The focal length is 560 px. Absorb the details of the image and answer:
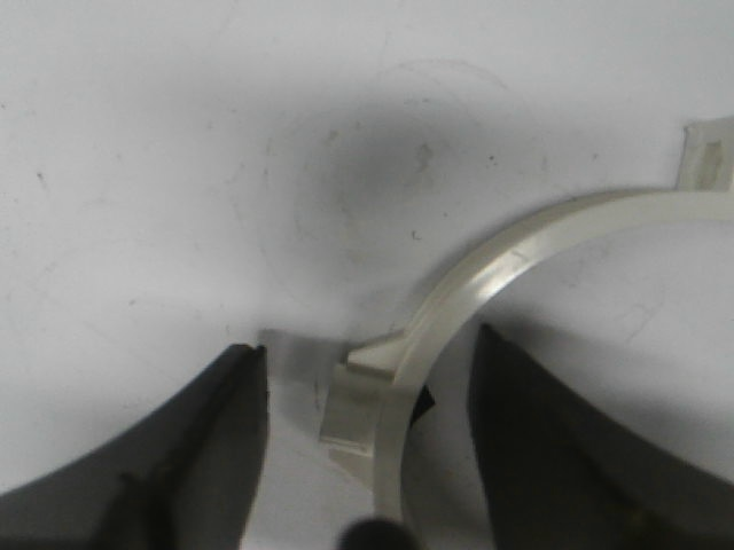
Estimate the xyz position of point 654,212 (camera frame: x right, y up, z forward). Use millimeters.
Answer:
(62, 8, 122)

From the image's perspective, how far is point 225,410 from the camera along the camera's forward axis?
0.306 ft

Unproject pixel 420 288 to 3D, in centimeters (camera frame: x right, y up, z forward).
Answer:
(1.2, -0.9, 13.4)

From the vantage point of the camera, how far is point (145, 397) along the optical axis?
0.138m

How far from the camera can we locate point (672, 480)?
70mm

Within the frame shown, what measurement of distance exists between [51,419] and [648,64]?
0.540 ft

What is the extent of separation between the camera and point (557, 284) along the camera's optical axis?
132mm

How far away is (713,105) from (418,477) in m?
0.110

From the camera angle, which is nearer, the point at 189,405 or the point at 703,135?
the point at 189,405

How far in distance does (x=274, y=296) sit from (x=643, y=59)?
0.101 meters

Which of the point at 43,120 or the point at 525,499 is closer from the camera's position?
the point at 525,499

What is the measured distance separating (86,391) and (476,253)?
0.329ft

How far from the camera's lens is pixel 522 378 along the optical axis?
10.1 centimetres

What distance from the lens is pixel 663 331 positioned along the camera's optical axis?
0.434ft

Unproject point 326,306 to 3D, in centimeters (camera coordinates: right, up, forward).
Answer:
(-1.0, -1.4, 13.5)

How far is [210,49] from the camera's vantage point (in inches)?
5.17

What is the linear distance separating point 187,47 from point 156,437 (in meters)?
0.090

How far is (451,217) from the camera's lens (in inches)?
5.20

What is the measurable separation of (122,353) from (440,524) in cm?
8.8

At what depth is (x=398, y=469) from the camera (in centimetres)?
12.2
